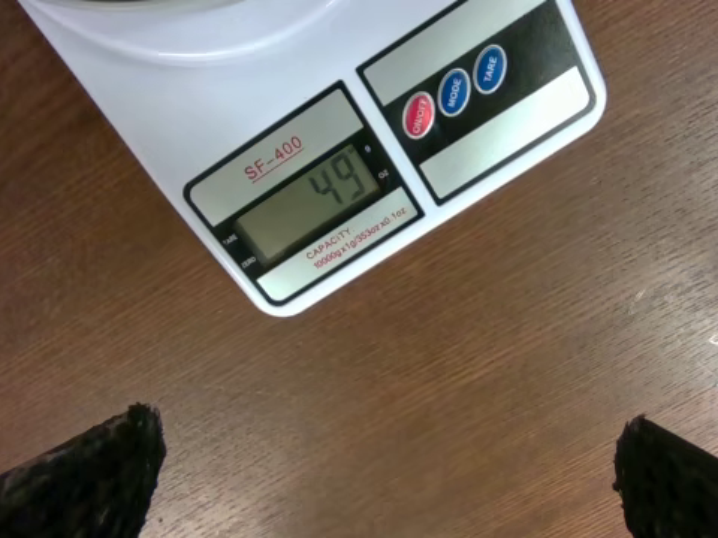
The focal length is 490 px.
Prompt: Looking at the image, is the scale near [323, 120] situated on the gripper's left or right?
(A) left (B) right
Response: (A) left

Prompt: Work out how the tool tip must move in its own frame to touch the display near [335, 186].
(A) 0.9 inches to the left, 0.9 inches down, 3.9 inches forward (B) 0.9 inches to the left, 0.9 inches up, 3.9 inches forward (C) 0.9 inches to the right, 0.9 inches down, 3.9 inches forward (D) 0.9 inches to the right, 0.9 inches up, 3.9 inches forward
Response: (B) 0.9 inches to the left, 0.9 inches up, 3.9 inches forward

Prompt: What is the depth gap between the gripper fingertips and the scale near [323, 120], along the approach direction only?
(A) 2.4 inches (B) 4.0 inches
Response: (B) 4.0 inches

